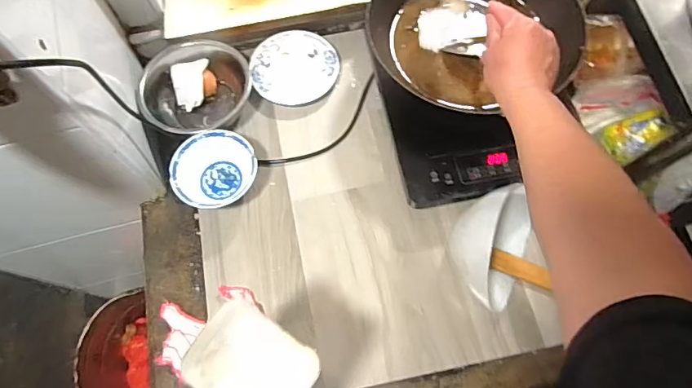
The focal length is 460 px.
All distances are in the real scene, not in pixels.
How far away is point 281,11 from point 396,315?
528mm

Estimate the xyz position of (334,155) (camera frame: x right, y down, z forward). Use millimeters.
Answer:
(-19, -63, 752)

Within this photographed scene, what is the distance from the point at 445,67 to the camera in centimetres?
70.9

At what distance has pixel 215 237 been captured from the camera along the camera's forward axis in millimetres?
702

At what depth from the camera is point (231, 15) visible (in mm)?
776

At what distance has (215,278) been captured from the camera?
2.238 feet

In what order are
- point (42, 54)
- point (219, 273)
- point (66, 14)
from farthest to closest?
point (219, 273) → point (66, 14) → point (42, 54)

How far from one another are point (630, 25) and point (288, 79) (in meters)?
0.525

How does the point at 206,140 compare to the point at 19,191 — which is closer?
the point at 206,140

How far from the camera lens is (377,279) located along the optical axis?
674 mm

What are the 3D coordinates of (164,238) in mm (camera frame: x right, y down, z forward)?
(-283, 69, 717)

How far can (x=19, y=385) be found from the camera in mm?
1220

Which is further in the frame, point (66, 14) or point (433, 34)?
point (433, 34)

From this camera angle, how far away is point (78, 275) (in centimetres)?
107.6

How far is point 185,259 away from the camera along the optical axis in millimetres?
707

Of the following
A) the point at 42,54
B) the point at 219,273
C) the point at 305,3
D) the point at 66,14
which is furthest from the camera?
the point at 305,3

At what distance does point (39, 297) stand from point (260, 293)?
93.2cm

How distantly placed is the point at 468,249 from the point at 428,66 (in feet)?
0.960

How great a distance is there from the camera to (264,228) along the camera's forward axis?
71.0 centimetres

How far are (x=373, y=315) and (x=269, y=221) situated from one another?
21.2 cm

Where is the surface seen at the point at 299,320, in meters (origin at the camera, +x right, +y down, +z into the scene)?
(-0.066, 0.181, 0.655)

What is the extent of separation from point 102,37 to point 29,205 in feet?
1.286

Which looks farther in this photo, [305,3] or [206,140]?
[305,3]
